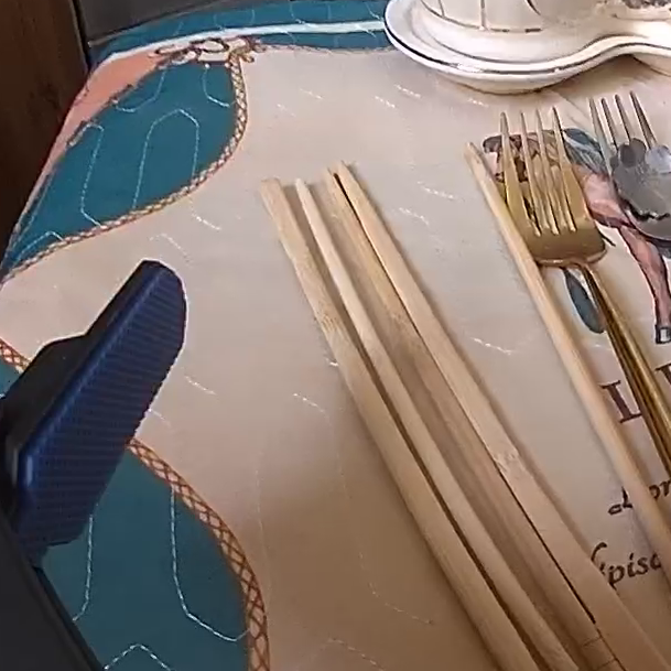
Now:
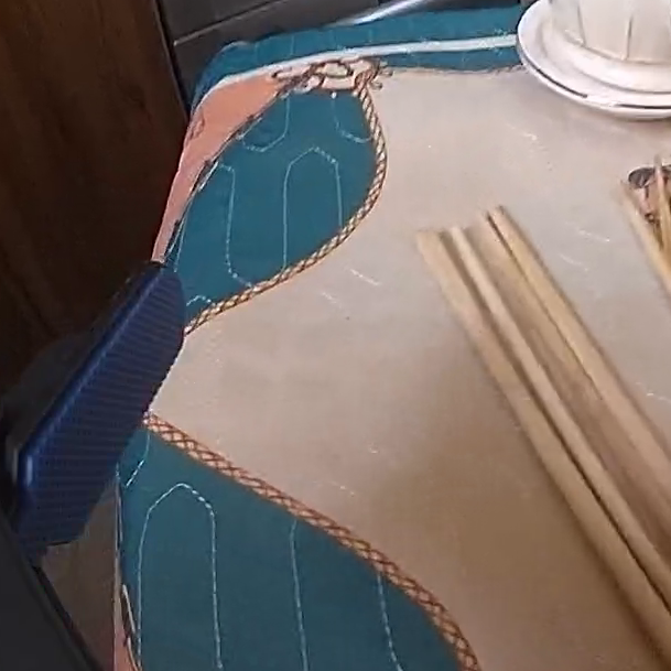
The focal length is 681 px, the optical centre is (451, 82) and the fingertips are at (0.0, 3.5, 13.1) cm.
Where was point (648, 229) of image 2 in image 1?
[494, 187]
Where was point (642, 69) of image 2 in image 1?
[500, 38]
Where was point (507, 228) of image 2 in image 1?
[351, 184]
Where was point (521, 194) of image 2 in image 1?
[374, 157]
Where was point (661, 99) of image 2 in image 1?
[519, 68]
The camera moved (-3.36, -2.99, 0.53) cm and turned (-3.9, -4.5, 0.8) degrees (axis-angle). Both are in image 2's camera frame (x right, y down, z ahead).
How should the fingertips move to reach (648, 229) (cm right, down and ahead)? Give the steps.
Same point in image 1: (494, 187)
Lens distortion: too large to triangulate
Depth by eye: about 21.6 cm
Right of the camera: about 6.6 cm
Down from the camera: about 4.9 cm
Offset = (right, down, depth) - fingertips = (6.6, 4.9, 21.6) - (0.0, 3.5, 13.1) = (6.6, 1.4, 8.5) cm
If I closed now, would that point be between the fingertips? no
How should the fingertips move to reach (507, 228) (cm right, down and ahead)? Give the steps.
Same point in image 1: (351, 184)
Lens distortion: small
Corrected for the turn = (351, 184) rotated by (3.9, 4.5, -0.8) degrees = (407, 137)
Shift in x = 407 - 507 = -100 px
Pixels from centre = 407 - 451 = -44 px
Depth = (focal length * move right - pixels from centre * move ahead) / shift = (681 * (-3.36) - (-44) * 0.53) / (-100) = (-2288.16 - (-23.32)) / (-100) = -2264.84 / (-100) = 22.6 cm
Right of the camera = (x - centre x) * depth / focal length = (507 - 451) * 22.6 / 681 = 1.9 cm
Down from the camera = (y - centre y) * depth / focal length = (228 - 82) * 22.6 / 681 = 4.8 cm
Offset = (right, down, depth) - fingertips = (1.9, 4.8, 22.6) - (0.0, 3.5, 13.1) = (1.9, 1.3, 9.5) cm
If I closed now, would that point be between the fingertips? no
